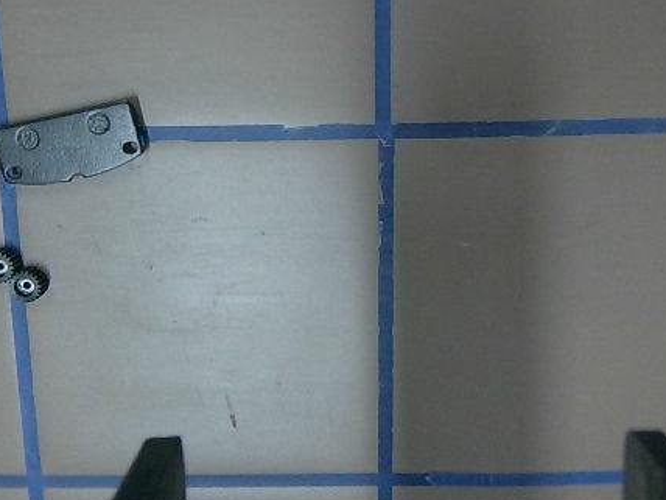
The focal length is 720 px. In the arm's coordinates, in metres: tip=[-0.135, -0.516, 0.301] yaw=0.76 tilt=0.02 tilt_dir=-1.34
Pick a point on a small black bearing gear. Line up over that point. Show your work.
Small black bearing gear: at (2, 262)
Spot straight below the gripper: (370, 217)
Offset right in the image ≈ -0.236 m
Offset up in the image ≈ -0.022 m
Image right, in the arm's axes = (cos(yaw), sin(yaw)) = (cos(0.76), sin(0.76)) = (0.725, 0.689)
Image up, in the arm's axes = (-sin(yaw), cos(yaw)) = (-0.689, 0.725)
Move = offset right · image right + offset up · image up = -0.236 · (0.725, 0.689) + (-0.022) · (-0.689, 0.725) = (-0.156, -0.179) m
Goal = tip + move = (-0.135, -0.516) + (-0.156, -0.179) = (-0.291, -0.695) m
Length of the move = √((-0.156)² + (-0.179)²) = 0.237 m
Lined up before moving (within 0.02 m)? 0.237 ≥ 0.02, so no
